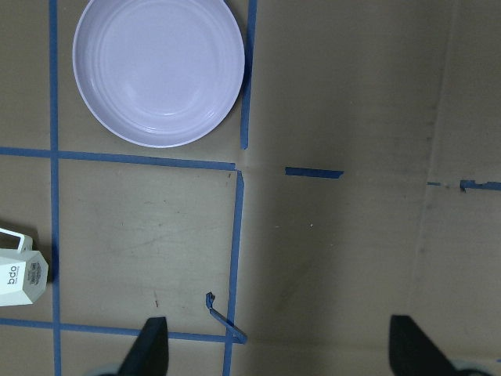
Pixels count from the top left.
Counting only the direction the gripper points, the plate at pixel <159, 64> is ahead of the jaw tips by 30 centimetres.
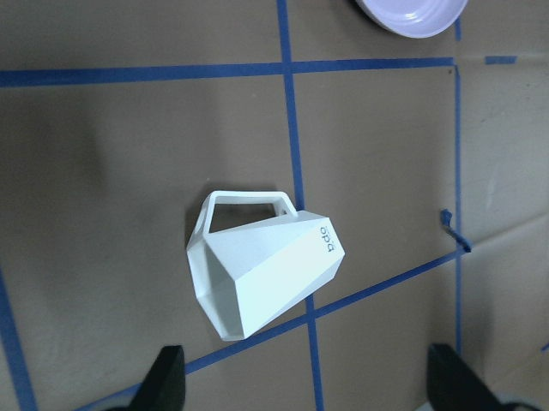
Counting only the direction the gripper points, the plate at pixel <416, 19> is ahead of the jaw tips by 27 centimetres.
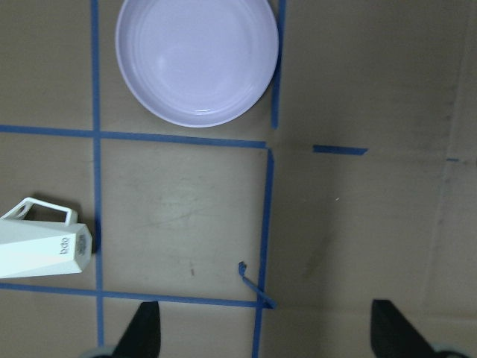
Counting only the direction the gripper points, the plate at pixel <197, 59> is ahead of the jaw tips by 31 centimetres.
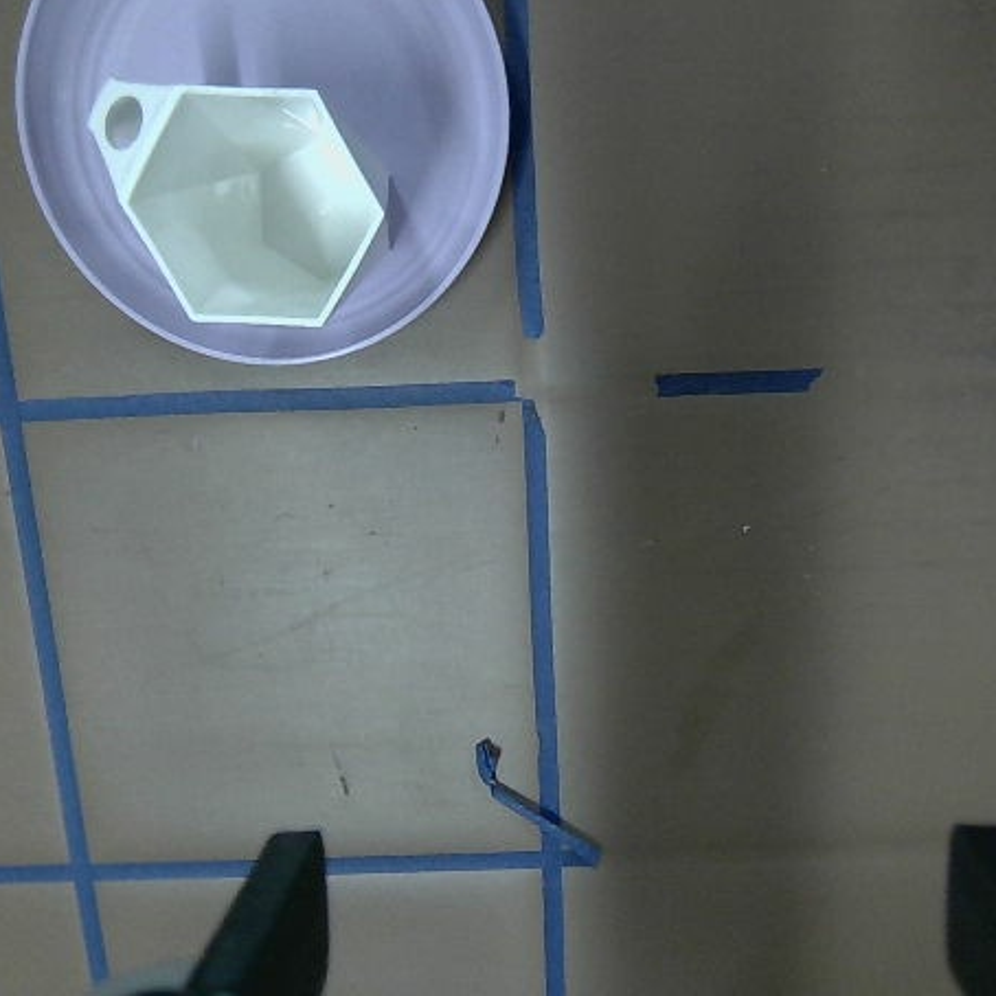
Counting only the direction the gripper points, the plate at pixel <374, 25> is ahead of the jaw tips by 28 centimetres.
